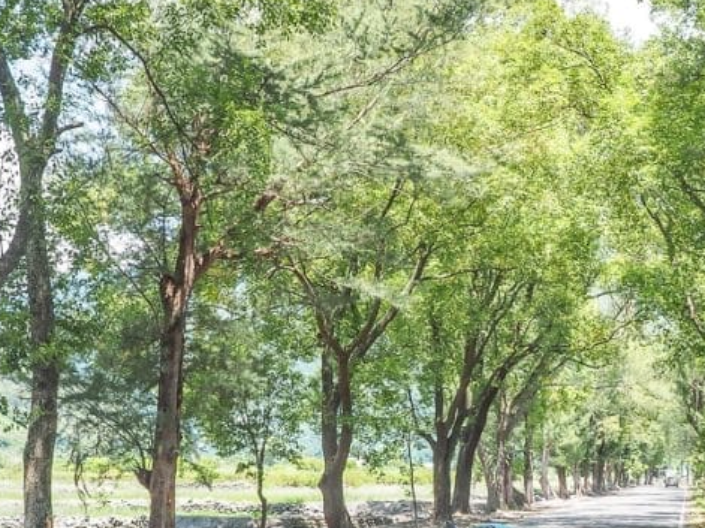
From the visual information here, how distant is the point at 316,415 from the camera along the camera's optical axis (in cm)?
3314

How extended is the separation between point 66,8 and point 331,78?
5945mm

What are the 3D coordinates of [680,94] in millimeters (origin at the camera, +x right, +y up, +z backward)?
(7295, 3746, -25223)

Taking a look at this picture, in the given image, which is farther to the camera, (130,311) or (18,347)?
(130,311)

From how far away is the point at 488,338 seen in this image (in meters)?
40.0

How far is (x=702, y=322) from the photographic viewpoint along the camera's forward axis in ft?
80.0

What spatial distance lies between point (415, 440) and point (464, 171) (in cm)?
2276

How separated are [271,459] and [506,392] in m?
27.4

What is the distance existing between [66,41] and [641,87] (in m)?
17.1

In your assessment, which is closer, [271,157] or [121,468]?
[271,157]

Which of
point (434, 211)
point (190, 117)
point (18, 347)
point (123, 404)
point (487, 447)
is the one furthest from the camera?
point (487, 447)

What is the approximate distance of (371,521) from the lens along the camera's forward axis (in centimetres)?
4887

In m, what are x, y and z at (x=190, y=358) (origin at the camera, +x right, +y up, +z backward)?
(-4.24, -2.49, -29.84)

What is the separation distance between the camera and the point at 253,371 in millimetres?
29326

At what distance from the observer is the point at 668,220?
3094 centimetres

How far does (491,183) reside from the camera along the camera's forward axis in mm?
32930

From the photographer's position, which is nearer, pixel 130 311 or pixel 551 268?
pixel 130 311

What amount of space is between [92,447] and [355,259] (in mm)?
9102

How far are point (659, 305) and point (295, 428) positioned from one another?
34.0ft

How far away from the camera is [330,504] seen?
34.2m

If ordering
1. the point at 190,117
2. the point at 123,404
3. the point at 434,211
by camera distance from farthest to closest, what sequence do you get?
the point at 434,211
the point at 123,404
the point at 190,117

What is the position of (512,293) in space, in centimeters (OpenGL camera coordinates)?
(556, -105, -3910)

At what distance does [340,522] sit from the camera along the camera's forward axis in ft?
111
